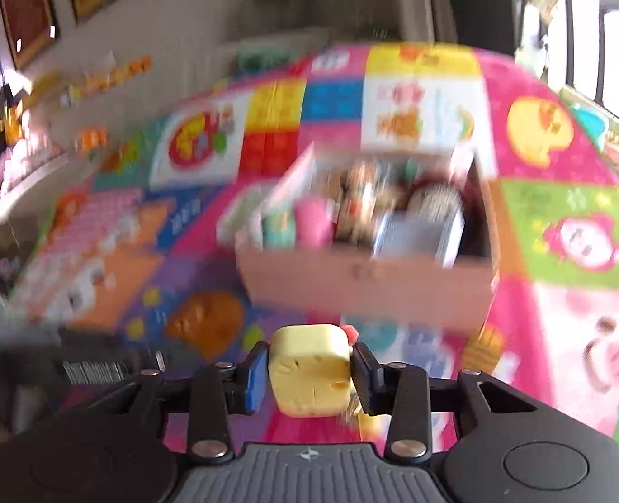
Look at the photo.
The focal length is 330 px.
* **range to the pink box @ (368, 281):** 9 in
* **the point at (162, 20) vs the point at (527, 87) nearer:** the point at (527, 87)
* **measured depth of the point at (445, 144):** 18 in
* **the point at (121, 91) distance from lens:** 52 in
